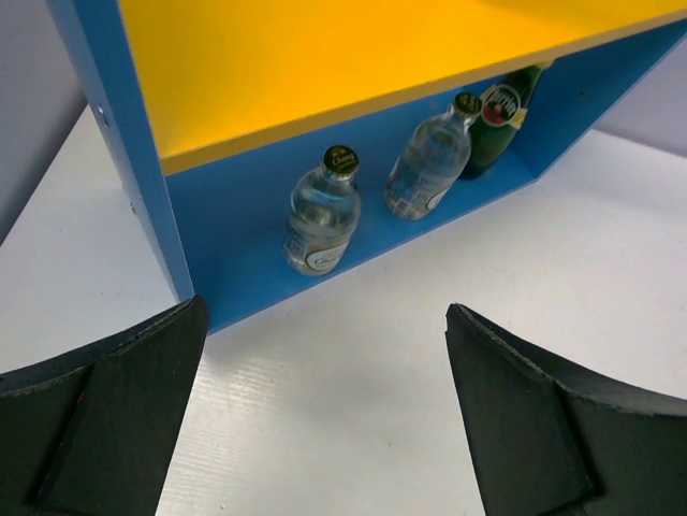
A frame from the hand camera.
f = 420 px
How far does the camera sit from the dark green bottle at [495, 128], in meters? Approximately 0.481 meters.
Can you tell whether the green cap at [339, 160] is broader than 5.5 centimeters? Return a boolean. False
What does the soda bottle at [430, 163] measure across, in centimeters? Around 6.1 centimeters across.
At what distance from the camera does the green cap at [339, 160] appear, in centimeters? 32.0 centimeters, roughly.
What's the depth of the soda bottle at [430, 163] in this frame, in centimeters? It's roughly 42.4 centimeters from the lens.
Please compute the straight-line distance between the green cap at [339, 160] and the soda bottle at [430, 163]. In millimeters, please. 140 millimeters
